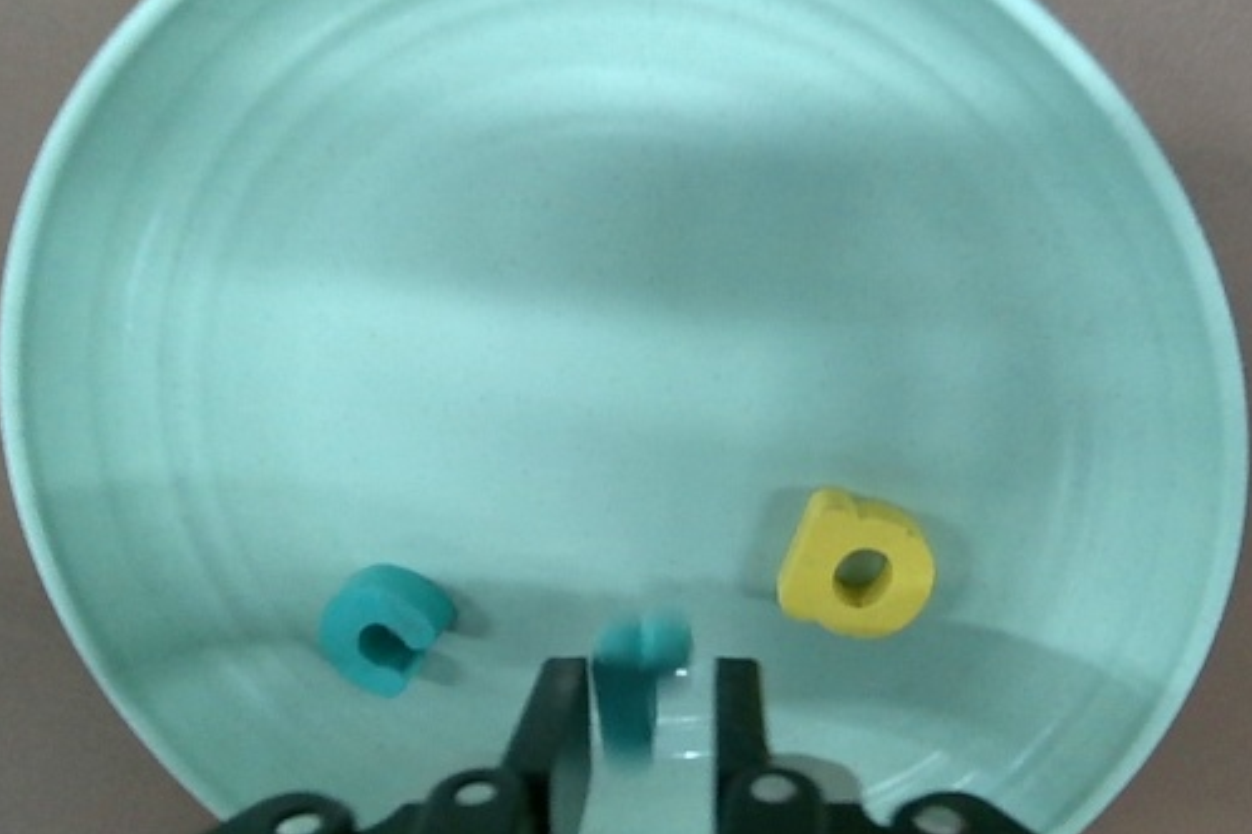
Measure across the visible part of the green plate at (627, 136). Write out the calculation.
Actual span ≈ 18.6 cm
Edges: (1, 308), (1235, 348)
Span in the image = √((1235 - 1)² + (348 - 308)²) = 1235 px
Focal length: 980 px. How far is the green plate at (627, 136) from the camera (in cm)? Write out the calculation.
Depth = focal length · actual span / span in the image = 980 · 18.6 / 1235 = 14.8 cm
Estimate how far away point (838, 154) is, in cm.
15.5
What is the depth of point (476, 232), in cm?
16.3
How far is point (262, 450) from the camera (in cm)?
17.4
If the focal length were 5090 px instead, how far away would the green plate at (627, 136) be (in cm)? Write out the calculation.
Depth = focal length · actual span / span in the image = 5090 · 18.6 / 1235 = 76.7 cm
